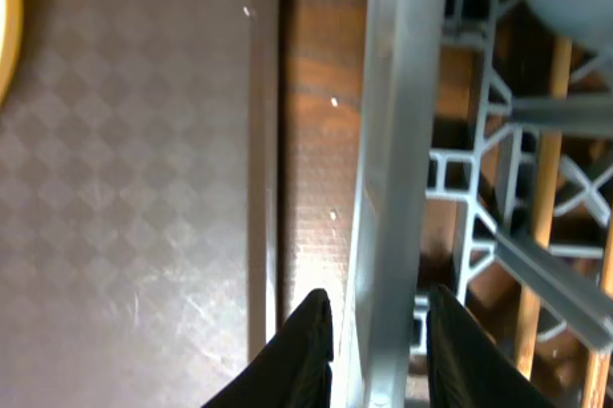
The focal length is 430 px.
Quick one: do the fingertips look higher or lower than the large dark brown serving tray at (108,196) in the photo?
The fingertips are lower in the photo.
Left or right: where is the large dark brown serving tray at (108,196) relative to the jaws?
Measured against the claw, the large dark brown serving tray at (108,196) lies left.
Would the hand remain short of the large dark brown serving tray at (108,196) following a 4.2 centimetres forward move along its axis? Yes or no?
yes
